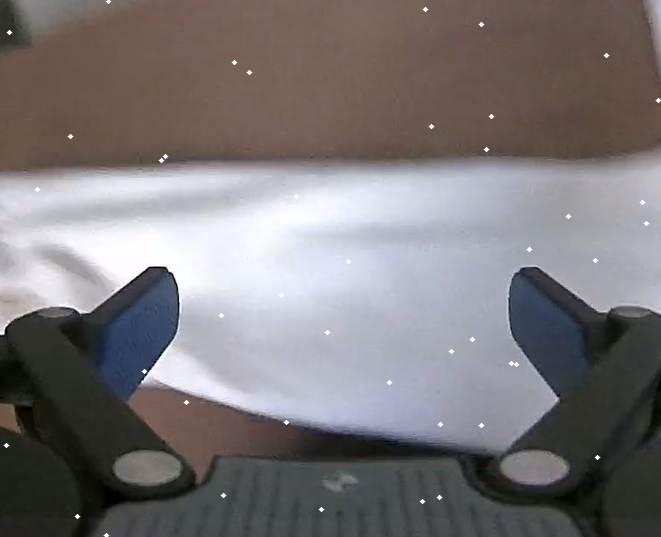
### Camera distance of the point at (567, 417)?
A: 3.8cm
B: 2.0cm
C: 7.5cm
C

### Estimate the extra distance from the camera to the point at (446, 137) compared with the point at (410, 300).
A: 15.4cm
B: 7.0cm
B

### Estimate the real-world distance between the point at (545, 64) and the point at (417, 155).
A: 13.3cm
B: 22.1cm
A

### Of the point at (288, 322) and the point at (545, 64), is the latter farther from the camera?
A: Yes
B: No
A

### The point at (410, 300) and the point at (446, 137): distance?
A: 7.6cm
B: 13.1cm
B

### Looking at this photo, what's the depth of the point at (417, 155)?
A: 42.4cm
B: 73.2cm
A

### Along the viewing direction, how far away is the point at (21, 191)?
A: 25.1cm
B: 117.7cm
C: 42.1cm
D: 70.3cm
C

